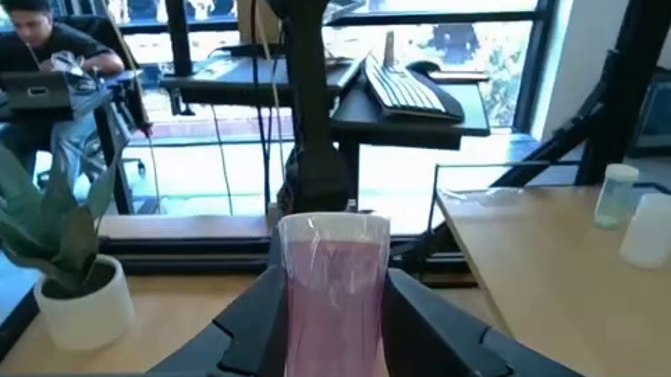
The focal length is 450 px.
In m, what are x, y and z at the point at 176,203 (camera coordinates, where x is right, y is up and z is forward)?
(-0.942, -0.090, 2.587)

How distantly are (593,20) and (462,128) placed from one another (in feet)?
8.977

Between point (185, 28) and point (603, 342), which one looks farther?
point (185, 28)

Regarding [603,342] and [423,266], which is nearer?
[603,342]

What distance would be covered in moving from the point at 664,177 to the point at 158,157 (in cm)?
337.7

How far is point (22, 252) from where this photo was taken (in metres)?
0.435

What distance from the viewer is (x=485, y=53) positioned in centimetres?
344.1

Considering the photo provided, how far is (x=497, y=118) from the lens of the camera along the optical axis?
3.667 metres

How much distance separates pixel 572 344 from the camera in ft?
1.095

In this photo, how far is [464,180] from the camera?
1.918 ft

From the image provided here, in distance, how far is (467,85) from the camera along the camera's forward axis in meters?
1.348

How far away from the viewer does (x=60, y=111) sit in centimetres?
169.7

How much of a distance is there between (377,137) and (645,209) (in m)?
0.664

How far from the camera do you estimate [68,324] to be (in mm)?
481

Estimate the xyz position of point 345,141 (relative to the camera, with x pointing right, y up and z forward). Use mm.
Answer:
(21, 108, 1051)

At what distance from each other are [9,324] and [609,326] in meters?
0.628

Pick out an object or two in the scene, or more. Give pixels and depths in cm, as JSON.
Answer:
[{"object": "pink bottle", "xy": [330, 326], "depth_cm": 10.0}]

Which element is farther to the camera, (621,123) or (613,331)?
(621,123)
